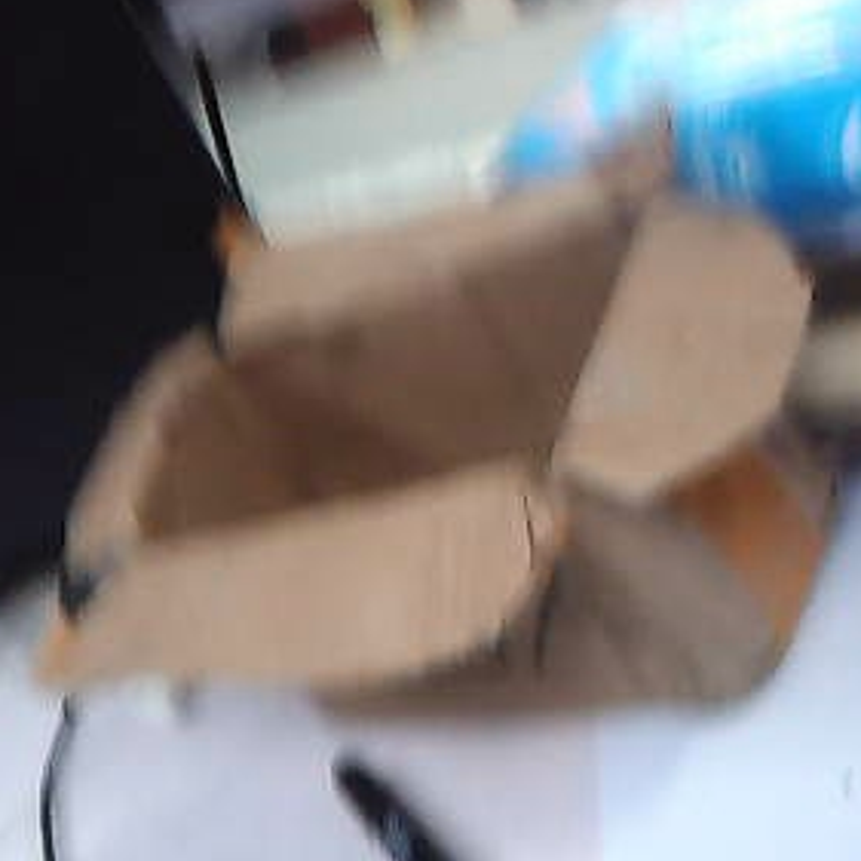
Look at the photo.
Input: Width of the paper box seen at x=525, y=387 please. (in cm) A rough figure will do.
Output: 18 centimeters
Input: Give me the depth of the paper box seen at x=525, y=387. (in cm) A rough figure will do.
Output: 50 centimeters
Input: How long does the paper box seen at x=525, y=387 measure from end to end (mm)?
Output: 260 millimeters
